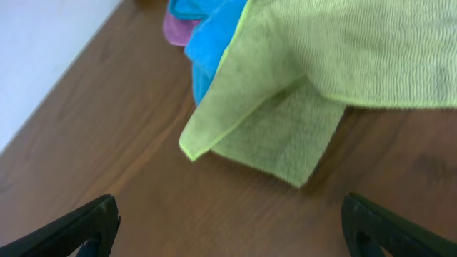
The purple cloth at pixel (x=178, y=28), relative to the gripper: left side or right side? left
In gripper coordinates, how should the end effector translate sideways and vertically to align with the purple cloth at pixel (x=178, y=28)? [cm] left: 6.1, up: 6.4
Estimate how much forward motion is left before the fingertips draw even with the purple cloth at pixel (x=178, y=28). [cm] 24.2
